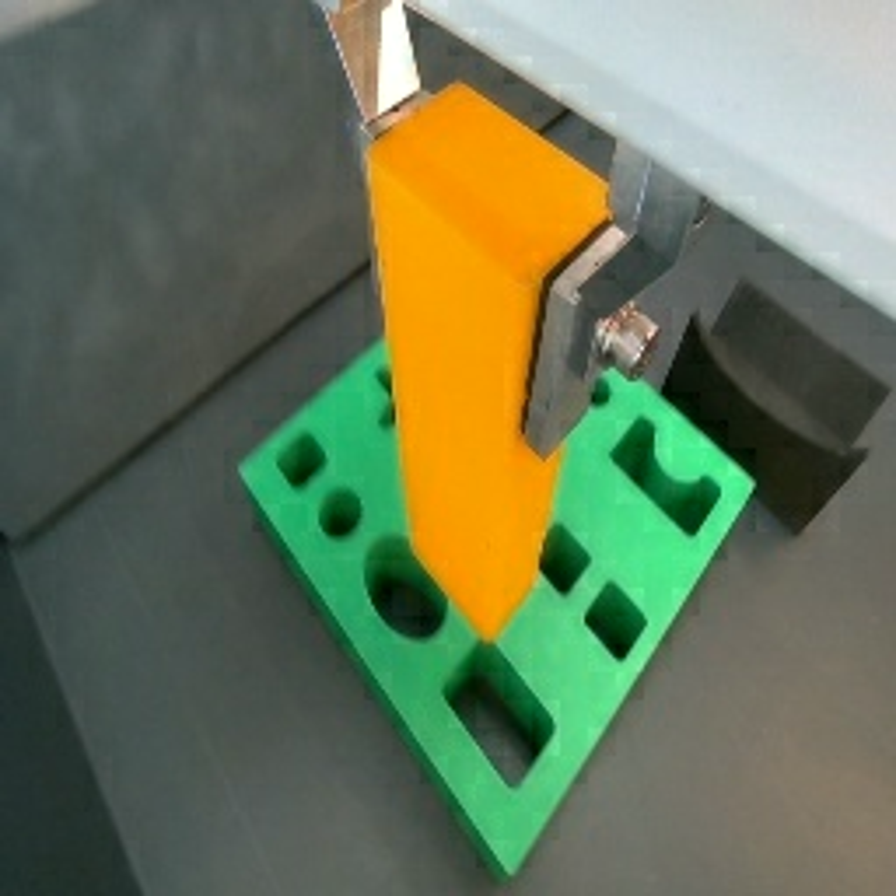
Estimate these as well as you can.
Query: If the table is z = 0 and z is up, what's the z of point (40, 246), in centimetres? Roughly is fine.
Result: 9
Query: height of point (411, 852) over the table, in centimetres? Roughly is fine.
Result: 0
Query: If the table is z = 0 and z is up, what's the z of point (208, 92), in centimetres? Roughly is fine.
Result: 11
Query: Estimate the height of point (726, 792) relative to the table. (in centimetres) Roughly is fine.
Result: 0
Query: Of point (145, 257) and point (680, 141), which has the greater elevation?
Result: point (680, 141)
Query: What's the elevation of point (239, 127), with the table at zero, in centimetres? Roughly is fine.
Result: 9
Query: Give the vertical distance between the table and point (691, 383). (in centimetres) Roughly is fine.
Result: 3
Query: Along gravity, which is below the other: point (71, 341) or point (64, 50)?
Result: point (71, 341)
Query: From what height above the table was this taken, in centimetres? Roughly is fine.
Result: 34
